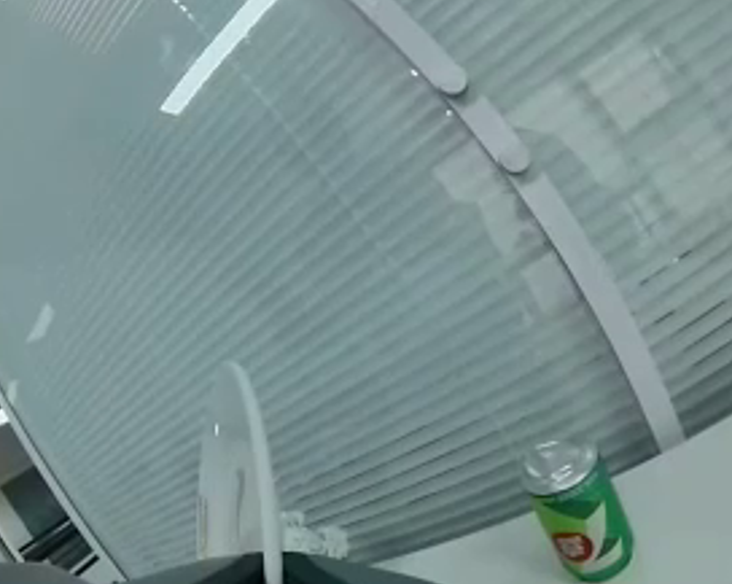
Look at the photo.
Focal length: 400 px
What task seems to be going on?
Possibly reaching for a drink can
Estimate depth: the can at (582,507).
259 mm
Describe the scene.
A green drink can with a silver top stands on a white surface at the lower right. Behind it is a large glassy surface with horizontal slats, like blinds, and faint reflections. A pale, thin, curved piece sticks up near the bottom of the view, and the wide-angle image is tilted.
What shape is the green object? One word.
Cylindrical
